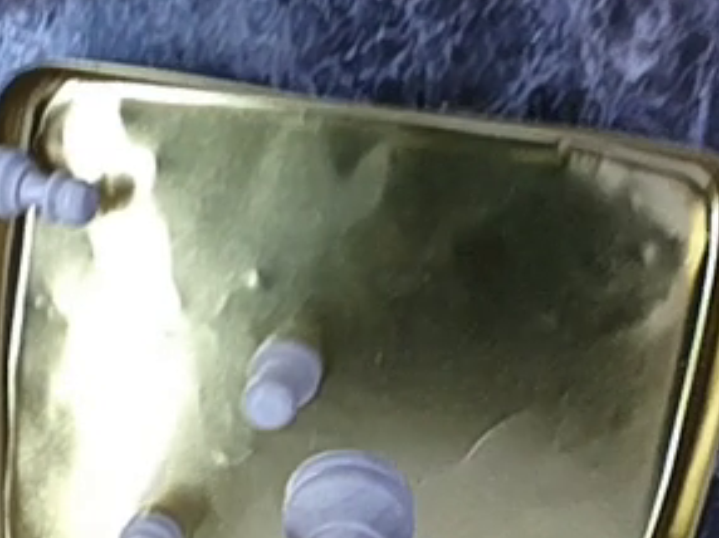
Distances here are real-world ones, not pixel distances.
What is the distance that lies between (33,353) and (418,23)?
12.2cm

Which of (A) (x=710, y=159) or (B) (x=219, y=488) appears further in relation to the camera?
(B) (x=219, y=488)

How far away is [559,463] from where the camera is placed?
201 mm

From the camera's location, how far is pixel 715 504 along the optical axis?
0.669 feet

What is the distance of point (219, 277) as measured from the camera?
0.644 feet

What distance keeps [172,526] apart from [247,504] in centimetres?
2.0

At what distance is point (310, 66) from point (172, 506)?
11.3cm

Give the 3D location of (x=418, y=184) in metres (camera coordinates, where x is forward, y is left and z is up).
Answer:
(0.190, -0.013, 0.019)

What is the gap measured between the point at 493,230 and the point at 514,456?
55mm

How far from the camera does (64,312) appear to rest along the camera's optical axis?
20.1 cm

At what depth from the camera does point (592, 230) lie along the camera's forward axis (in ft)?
0.62

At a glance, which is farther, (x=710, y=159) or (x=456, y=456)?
(x=456, y=456)

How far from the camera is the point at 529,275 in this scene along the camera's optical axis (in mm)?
193

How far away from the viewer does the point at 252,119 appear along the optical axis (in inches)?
7.50

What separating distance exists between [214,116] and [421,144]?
0.05 metres

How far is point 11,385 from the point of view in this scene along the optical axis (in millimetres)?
205

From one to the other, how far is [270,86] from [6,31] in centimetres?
6.8

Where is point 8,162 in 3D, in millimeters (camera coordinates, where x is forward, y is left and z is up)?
(181, 79, 23)

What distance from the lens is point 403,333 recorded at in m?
0.20

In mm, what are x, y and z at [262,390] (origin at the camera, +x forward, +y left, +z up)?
(173, 19, -25)
